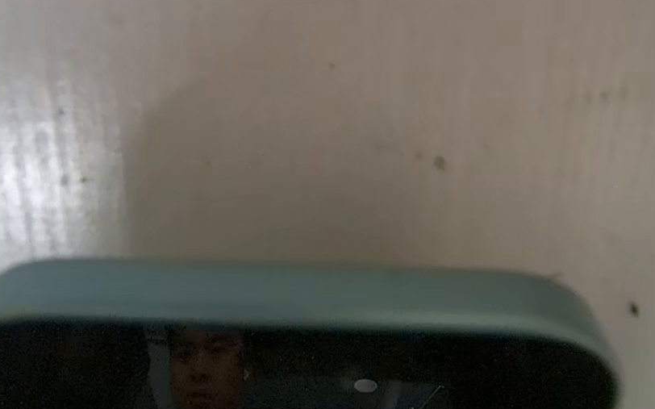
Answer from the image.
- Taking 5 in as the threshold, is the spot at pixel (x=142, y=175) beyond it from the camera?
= no
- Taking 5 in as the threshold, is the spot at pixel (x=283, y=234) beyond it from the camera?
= no
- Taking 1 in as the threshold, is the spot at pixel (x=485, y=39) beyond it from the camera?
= yes
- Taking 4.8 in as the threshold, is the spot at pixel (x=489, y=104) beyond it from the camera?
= no
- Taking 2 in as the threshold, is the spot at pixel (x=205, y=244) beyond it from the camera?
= yes
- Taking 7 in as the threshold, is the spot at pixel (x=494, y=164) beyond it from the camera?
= no
